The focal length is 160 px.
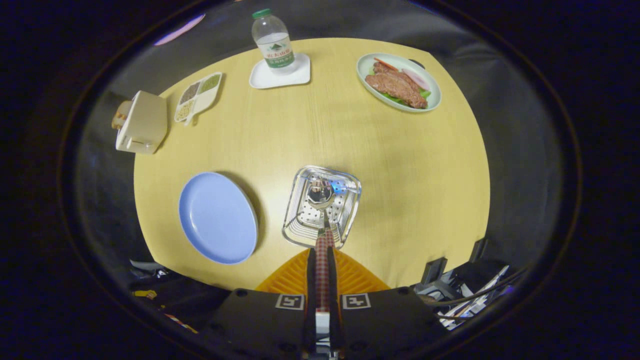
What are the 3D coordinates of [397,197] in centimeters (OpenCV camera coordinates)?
(13.2, 2.2, 27.2)

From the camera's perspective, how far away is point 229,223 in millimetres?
279

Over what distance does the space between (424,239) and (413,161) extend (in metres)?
0.18

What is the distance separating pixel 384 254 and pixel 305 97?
1.248ft

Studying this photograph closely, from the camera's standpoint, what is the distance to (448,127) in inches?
10.34

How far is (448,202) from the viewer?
0.27 meters

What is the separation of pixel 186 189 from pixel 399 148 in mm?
437

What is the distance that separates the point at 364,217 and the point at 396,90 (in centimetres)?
28.5

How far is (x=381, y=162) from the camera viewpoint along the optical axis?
27.3 cm

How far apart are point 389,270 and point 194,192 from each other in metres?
0.45

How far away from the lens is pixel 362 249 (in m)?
0.27

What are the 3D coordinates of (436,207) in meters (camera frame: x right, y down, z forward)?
(0.224, 0.048, 0.268)

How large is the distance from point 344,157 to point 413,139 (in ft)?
0.47

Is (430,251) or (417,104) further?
(430,251)

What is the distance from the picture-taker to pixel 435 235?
0.27 meters

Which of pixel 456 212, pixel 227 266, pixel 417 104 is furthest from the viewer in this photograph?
pixel 227 266

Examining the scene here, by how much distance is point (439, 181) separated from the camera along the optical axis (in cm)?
26.7

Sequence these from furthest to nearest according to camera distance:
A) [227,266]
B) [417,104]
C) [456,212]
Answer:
[227,266]
[456,212]
[417,104]

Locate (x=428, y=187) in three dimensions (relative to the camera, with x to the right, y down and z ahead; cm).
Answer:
(20.2, 0.2, 26.8)

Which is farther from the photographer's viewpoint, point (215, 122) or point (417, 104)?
point (215, 122)

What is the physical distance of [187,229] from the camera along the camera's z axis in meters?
0.26

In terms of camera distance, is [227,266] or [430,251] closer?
[430,251]

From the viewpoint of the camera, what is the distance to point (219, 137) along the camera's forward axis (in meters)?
0.28
